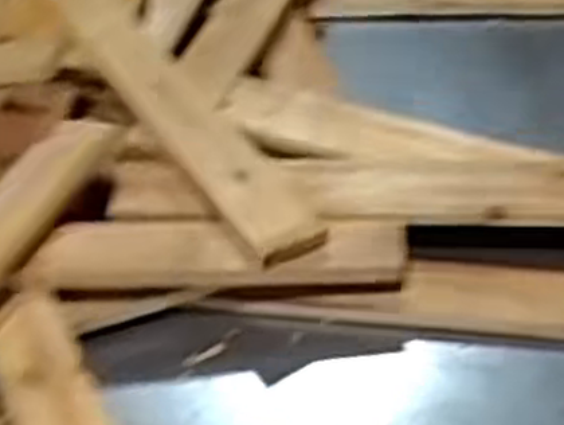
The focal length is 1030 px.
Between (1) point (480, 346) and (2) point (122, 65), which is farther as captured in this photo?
(2) point (122, 65)

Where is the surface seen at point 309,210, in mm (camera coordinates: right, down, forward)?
(21, -1, 801)

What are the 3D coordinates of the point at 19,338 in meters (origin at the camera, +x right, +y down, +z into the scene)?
(-0.192, 0.092, 0.741)

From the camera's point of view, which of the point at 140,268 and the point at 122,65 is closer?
the point at 140,268

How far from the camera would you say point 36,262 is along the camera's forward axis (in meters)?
0.761

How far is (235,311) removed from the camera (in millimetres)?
799

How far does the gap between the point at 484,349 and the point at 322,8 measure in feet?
1.565

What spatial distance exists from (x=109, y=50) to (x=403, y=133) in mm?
272

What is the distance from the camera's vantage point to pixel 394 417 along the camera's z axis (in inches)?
28.40

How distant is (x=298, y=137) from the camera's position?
0.864m

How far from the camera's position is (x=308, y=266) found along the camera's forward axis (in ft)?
2.514

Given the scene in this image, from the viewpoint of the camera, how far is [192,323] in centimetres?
80.0

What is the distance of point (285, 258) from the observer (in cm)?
76.7

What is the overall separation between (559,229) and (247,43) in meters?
0.362

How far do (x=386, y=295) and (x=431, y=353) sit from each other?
0.058 meters

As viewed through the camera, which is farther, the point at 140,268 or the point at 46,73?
the point at 46,73

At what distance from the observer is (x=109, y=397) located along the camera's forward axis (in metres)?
0.745

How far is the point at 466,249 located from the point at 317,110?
0.585ft

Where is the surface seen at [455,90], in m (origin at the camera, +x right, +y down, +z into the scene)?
(0.167, -0.115, 1.002)

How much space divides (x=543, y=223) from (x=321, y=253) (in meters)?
0.176

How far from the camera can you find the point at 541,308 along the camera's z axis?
770mm
